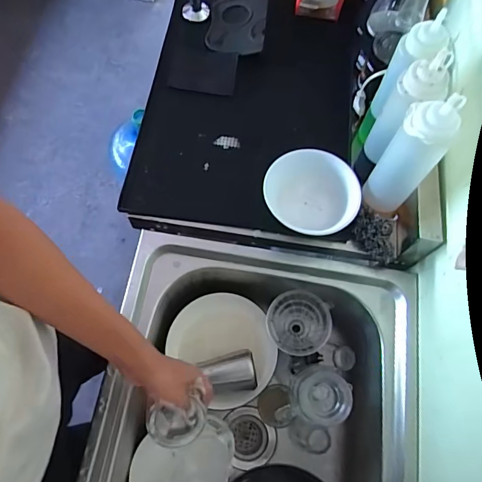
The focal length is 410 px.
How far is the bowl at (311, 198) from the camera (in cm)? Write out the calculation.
Opposite edges: (262, 191), (361, 191)
Actual span ≈ 16.7 cm
Apparent span = 361 − 262 = 99 px
Depth = focal length × actual span / apparent span = 410 × 16.7 / 99 = 69.2 cm
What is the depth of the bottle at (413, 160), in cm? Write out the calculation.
Opposite edges: (454, 93), (383, 213)
Actual span ≈ 20.7 cm
Apparent span = √((454 − 383)² + (213 − 93)²) = 139 px
Depth = focal length × actual span / apparent span = 410 × 20.7 / 139 = 61.1 cm
